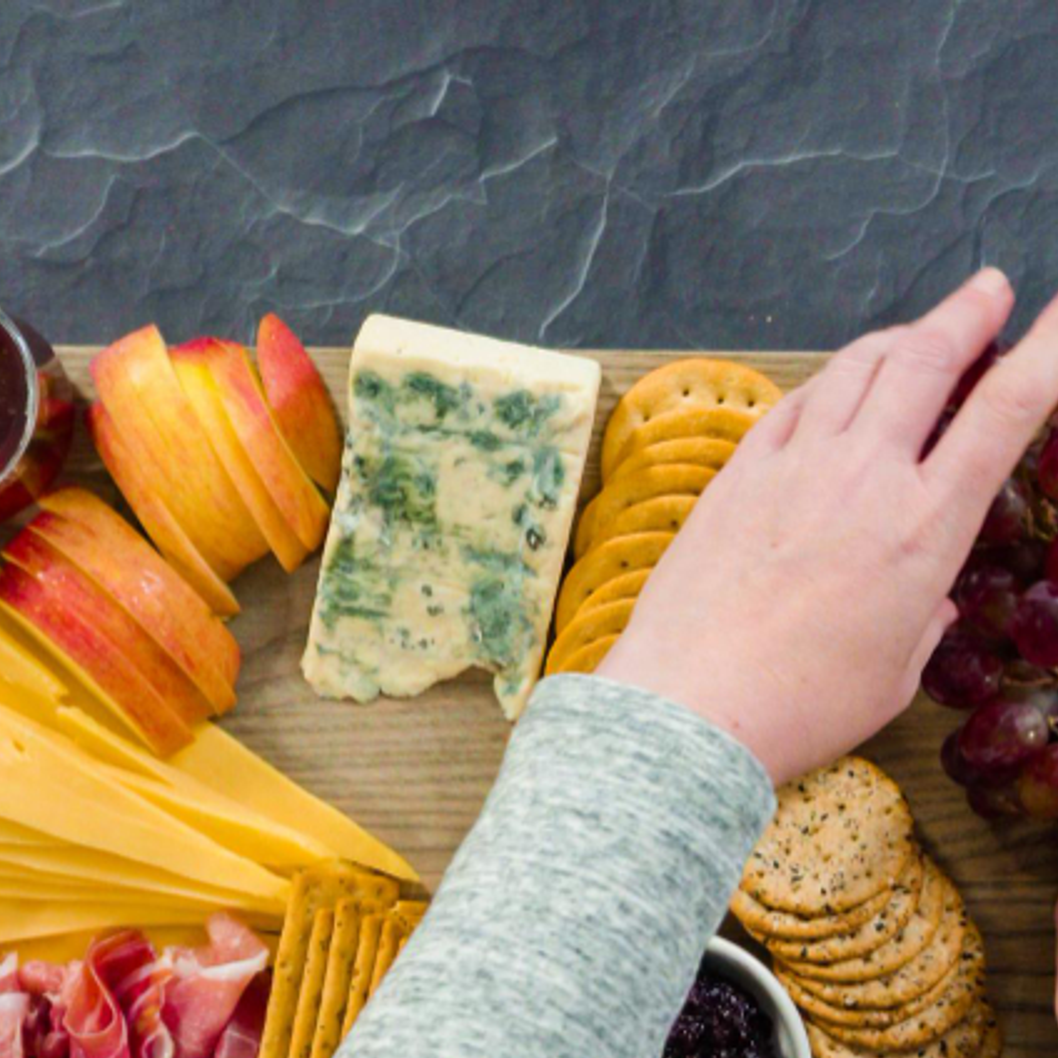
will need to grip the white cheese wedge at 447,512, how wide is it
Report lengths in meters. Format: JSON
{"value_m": 0.071}
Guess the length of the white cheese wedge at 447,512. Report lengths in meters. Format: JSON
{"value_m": 0.110}
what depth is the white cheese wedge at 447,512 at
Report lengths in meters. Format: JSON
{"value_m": 0.543}
